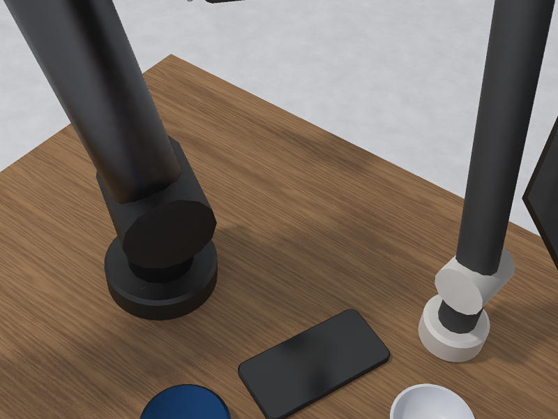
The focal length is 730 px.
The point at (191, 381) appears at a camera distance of 73.0cm.
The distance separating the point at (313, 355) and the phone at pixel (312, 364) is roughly 1.2cm.
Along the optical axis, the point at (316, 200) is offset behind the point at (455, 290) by 21.8cm.
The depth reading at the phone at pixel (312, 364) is 74.1cm.
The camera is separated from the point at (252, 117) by 101.0cm.
